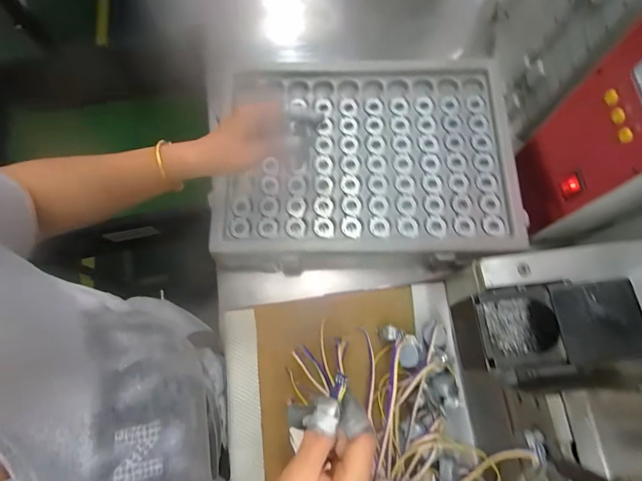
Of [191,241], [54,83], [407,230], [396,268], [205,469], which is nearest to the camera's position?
[205,469]

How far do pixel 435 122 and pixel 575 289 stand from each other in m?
0.319

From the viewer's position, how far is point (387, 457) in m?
0.339

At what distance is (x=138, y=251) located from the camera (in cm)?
74.2

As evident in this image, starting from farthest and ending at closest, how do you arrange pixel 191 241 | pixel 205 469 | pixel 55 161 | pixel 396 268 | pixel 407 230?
pixel 191 241 → pixel 396 268 → pixel 407 230 → pixel 55 161 → pixel 205 469

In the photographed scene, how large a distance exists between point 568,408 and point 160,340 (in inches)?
11.11

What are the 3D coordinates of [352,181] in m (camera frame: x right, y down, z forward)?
(0.042, -0.080, 0.479)

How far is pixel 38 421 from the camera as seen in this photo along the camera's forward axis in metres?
0.188

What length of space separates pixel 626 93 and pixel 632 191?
9.9cm

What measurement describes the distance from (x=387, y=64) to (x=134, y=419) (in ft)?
1.680

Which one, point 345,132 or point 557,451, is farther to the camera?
point 345,132

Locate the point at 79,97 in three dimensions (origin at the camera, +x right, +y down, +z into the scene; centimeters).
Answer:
(-64.2, -38.3, 95.3)

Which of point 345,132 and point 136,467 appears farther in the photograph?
point 345,132

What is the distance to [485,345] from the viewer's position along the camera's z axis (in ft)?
0.820

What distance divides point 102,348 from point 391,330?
27.5cm

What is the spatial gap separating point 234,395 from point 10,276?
279 millimetres

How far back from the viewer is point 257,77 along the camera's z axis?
537 millimetres

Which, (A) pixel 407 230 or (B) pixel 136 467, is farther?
(A) pixel 407 230

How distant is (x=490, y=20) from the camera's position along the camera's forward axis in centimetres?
61.2

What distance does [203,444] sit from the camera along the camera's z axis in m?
0.258

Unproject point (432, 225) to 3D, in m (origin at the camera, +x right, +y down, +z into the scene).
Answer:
(0.143, -0.020, 0.461)

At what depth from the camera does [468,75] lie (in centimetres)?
52.7

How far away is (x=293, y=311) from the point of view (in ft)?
1.422
